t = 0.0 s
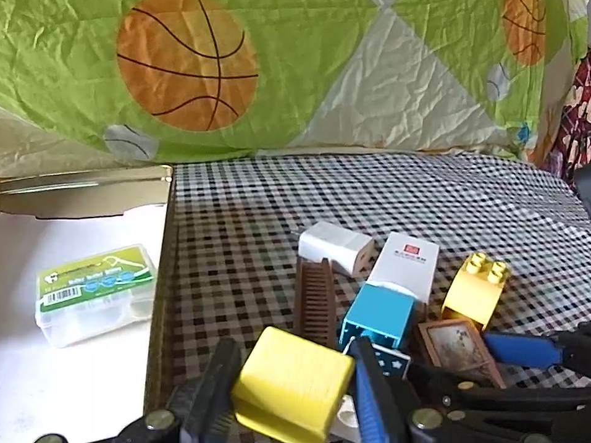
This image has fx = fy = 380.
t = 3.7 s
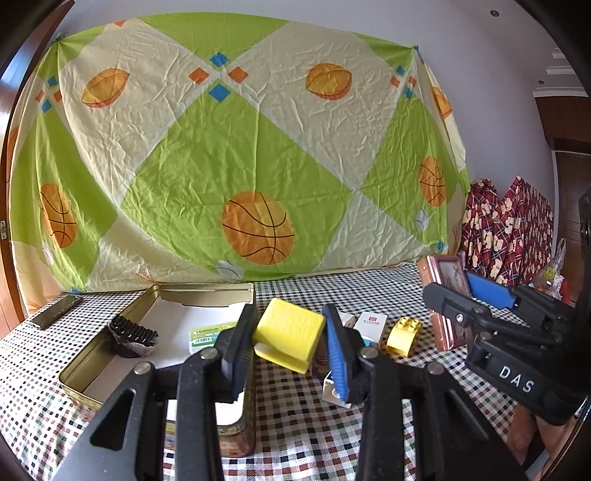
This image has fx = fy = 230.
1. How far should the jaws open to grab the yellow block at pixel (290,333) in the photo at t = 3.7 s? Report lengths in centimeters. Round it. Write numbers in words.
Three centimetres
